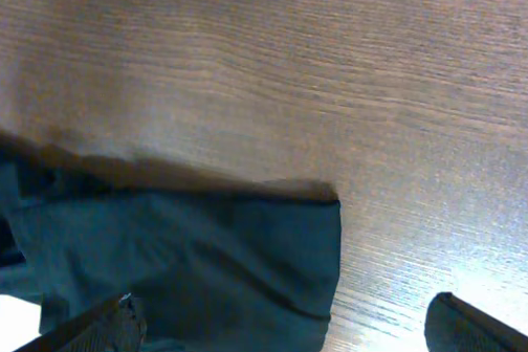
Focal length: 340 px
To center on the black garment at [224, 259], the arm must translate left.
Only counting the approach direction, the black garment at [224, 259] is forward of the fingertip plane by 0.15 m.
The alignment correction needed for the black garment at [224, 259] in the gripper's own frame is 0.05 m left and 0.09 m down.
